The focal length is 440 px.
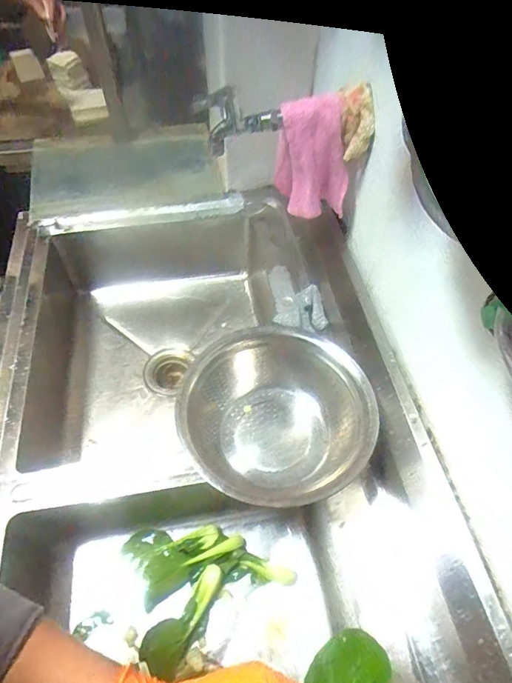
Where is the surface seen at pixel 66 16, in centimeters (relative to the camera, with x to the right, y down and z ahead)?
(-38.9, -66.8, 89.7)

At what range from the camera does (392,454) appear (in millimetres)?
537

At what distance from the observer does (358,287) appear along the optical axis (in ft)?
2.13

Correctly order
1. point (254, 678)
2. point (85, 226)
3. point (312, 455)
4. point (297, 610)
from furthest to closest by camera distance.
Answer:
1. point (85, 226)
2. point (297, 610)
3. point (312, 455)
4. point (254, 678)

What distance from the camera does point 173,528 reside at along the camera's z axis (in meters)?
0.72

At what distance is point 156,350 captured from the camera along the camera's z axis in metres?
0.96

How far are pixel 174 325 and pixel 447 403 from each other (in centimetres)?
60.2

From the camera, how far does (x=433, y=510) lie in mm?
493

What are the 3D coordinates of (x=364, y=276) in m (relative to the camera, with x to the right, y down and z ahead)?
(0.159, -0.095, 0.639)

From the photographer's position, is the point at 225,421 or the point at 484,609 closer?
the point at 484,609

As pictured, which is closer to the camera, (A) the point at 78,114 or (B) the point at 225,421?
(B) the point at 225,421

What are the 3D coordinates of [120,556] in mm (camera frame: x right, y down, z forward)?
(-235, 372, 753)

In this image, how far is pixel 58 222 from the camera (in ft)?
2.90

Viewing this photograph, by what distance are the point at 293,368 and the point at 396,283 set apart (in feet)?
0.63

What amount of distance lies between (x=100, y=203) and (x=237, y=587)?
78.6 centimetres

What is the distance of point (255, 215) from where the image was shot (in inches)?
36.89

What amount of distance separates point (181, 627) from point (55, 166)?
0.93m

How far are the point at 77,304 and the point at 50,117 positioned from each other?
0.46 meters

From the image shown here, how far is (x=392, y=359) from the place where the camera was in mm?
580

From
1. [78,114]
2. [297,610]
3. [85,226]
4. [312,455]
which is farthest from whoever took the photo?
[78,114]

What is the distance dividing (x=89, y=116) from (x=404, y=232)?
87.0cm

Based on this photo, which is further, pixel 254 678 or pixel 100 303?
pixel 100 303

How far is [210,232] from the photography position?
101.6 cm
